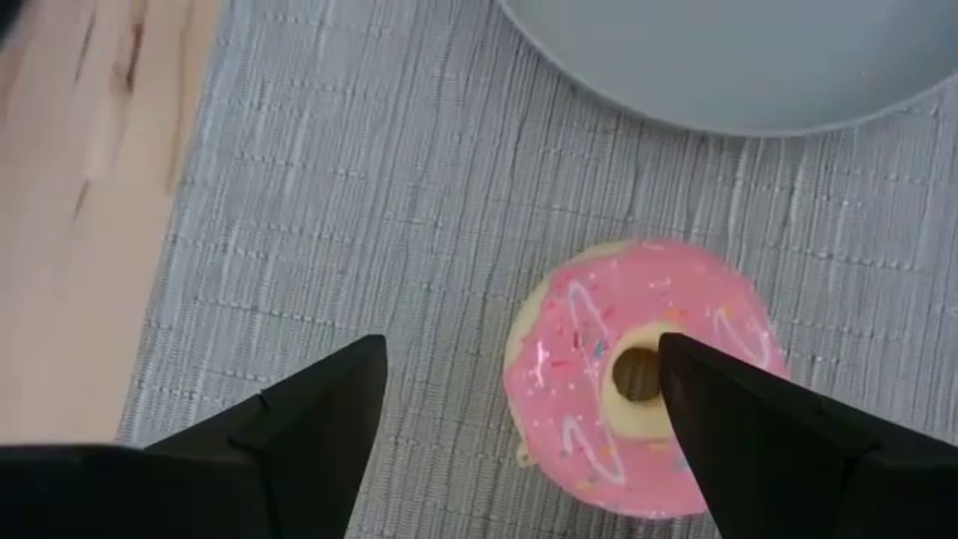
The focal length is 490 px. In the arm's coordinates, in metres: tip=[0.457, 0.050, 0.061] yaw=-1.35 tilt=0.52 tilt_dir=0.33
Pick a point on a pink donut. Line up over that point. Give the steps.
Pink donut: pixel (599, 393)
Where the gripper would land: (525, 359)
Error right in the image ≈ 0.020 m
Error up in the image ≈ -0.010 m
Image right, in the arm's axes = (cos(yaw), sin(yaw)) = (cos(-1.35), sin(-1.35)) = (0.219, -0.976)
Image up, in the arm's axes = (-sin(yaw), cos(yaw)) = (0.976, 0.219)
Move = error right * image right + error up * image up = 0.020 * (0.219, -0.976) + (-0.010) * (0.976, 0.219) = (-0.005, -0.022) m
New position = tip + move = (0.457, 0.050) + (-0.005, -0.022) = (0.452, 0.028) m
Length of the move = sqrt((-0.005)^2 + (-0.022)^2) = 0.023 m
Lined up to begin with (within 0.02 m)? 0.023 >= 0.02, so no
